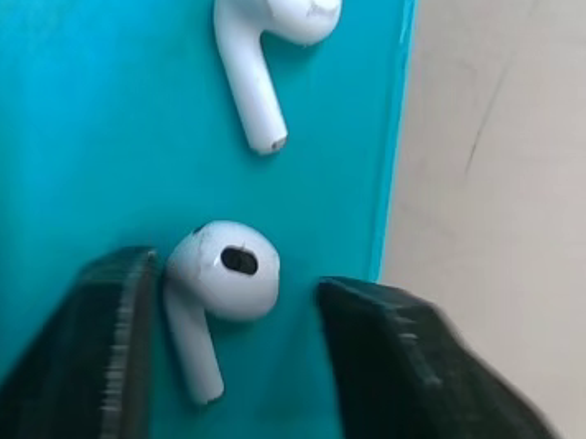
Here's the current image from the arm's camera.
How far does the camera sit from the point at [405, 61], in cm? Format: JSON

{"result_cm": 11.3}

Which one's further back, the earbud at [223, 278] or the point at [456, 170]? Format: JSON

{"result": "point at [456, 170]"}

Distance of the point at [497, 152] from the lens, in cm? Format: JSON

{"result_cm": 12.6}

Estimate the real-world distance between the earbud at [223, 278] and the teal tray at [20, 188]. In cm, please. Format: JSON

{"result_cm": 3.4}

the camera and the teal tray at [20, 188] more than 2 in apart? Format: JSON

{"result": true}

